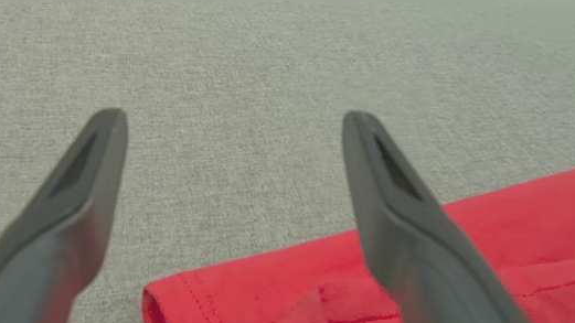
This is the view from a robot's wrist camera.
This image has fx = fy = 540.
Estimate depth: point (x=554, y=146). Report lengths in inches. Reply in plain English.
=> 12.6 in from the camera.
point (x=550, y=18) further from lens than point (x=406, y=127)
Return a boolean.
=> True
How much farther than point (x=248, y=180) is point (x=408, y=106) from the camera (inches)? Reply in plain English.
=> It's 2.8 in farther away.
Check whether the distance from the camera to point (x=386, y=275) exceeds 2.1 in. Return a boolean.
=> True
